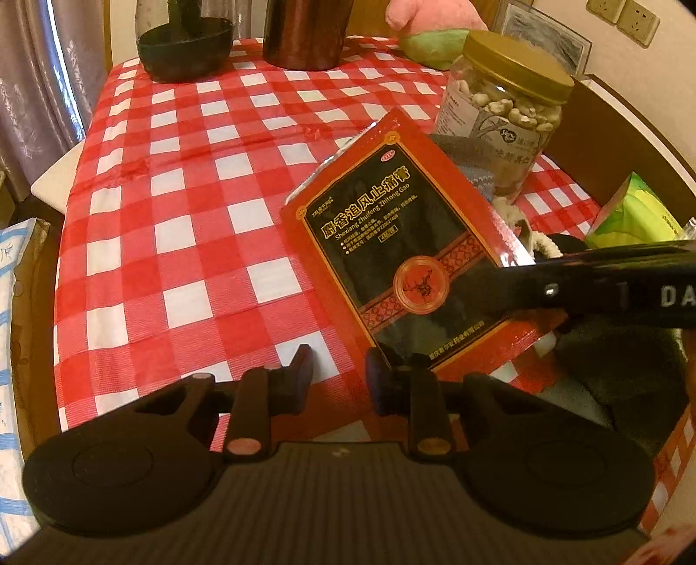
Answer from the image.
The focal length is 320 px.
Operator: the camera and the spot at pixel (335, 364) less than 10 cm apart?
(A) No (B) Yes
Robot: A
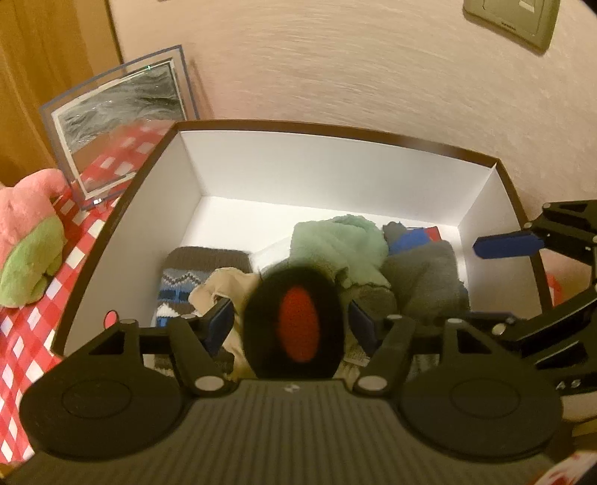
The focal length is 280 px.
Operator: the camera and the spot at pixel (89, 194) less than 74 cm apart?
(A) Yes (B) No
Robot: A
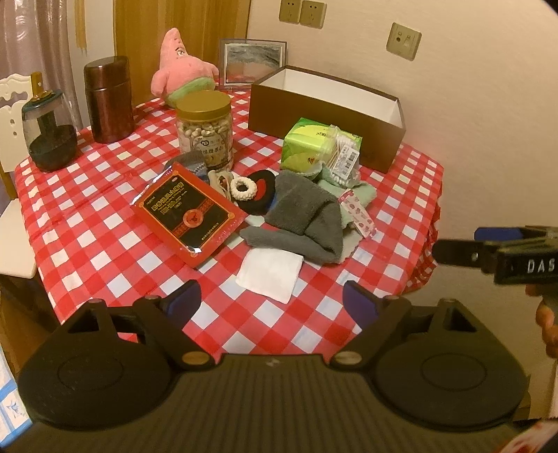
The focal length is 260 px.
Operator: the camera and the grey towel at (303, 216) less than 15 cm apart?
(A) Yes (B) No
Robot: B
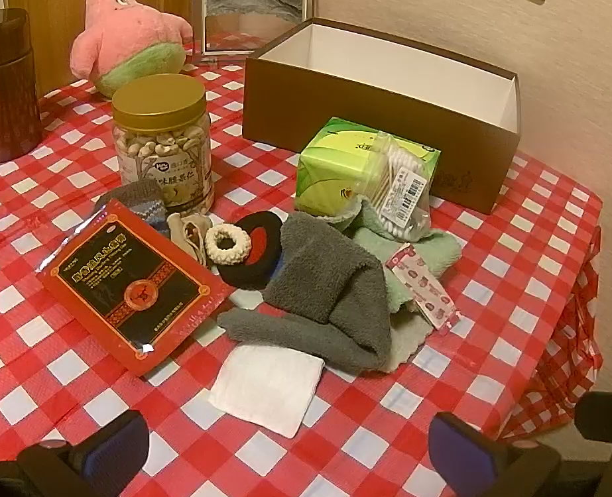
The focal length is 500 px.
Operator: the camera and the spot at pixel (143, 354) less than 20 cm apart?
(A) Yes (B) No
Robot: B
